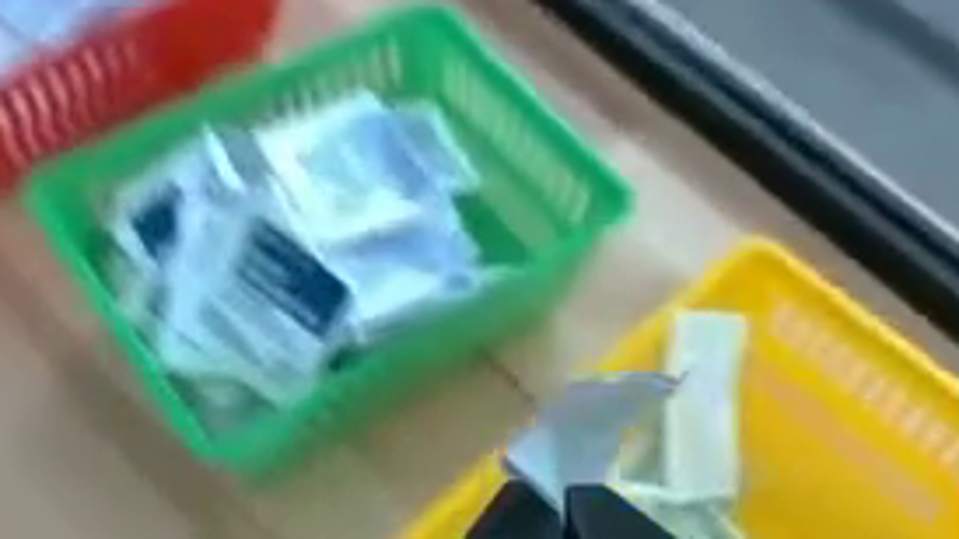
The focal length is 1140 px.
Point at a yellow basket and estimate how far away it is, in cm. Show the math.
Pixel: (904, 484)
Edge pixels: (752, 536), (901, 341)
Apparent size = √((901 - 752)² + (536 - 341)²) = 245 px
True size ≈ 7.5 cm
Distance from the camera = focal length × true size / apparent size = 1140 × 7.5 / 245 = 34.9 cm
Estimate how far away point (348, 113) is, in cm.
35.5
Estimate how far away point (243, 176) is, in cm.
34.7
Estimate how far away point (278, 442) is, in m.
0.322
